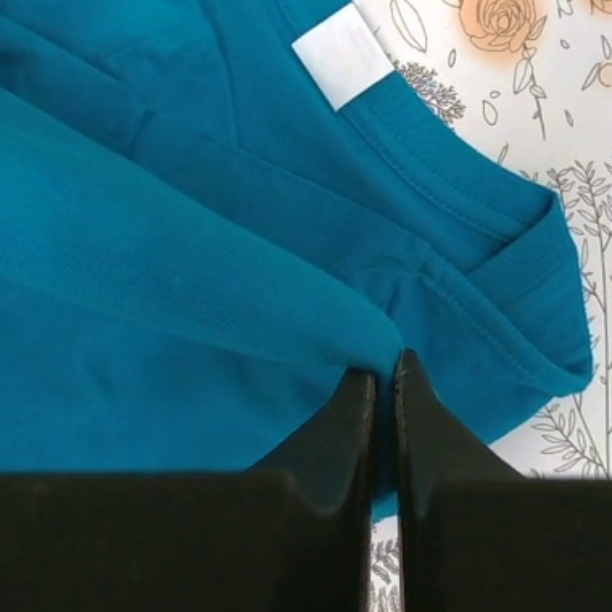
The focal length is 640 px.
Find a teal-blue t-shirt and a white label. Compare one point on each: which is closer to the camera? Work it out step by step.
Teal-blue t-shirt: pixel (144, 247), depth ≈ 12.6 cm
White label: pixel (340, 53), depth ≈ 20.7 cm
Compare the depths: 12.6 < 20.7
Closer: teal-blue t-shirt
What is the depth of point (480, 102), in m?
0.215
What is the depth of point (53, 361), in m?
0.196
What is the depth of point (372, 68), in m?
0.208
